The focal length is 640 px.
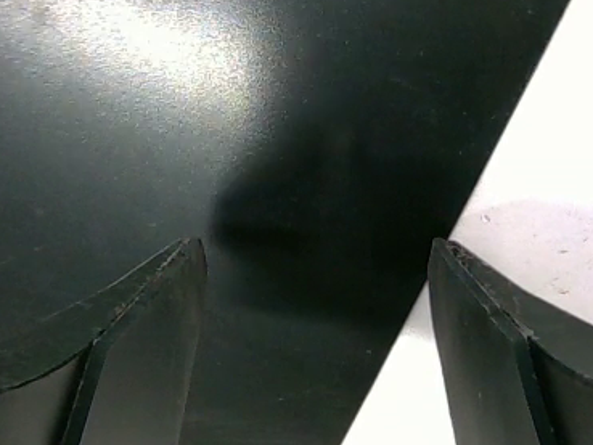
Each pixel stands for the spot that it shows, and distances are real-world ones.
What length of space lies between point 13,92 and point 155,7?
5.6cm

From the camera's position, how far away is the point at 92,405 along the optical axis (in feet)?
0.267

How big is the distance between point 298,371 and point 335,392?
0.037 ft

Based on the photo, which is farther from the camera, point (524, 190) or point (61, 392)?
point (524, 190)

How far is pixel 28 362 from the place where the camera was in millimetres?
79

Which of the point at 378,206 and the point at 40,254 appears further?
the point at 40,254

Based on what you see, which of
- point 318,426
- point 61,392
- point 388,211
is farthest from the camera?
point 318,426

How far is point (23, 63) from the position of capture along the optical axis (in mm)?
175

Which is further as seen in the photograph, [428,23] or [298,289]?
[298,289]

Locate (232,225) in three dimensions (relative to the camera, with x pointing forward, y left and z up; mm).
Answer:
(168, 17, -1)

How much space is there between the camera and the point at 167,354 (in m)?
0.119

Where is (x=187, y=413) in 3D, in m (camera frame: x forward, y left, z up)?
(0.198, 0.033, -0.058)

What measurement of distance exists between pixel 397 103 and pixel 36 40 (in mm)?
102

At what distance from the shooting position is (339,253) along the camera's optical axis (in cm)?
15.9

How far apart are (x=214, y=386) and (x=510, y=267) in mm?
94

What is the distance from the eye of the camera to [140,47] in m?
0.159

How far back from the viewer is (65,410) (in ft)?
0.242

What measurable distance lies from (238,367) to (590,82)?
0.119 meters

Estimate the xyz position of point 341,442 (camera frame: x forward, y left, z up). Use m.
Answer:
(0.180, -0.013, -0.060)

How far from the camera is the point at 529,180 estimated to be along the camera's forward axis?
0.443 feet

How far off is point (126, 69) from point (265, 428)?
0.354 feet

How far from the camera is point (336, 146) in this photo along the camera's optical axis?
148mm

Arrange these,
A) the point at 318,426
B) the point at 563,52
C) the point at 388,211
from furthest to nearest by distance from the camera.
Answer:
the point at 318,426, the point at 388,211, the point at 563,52
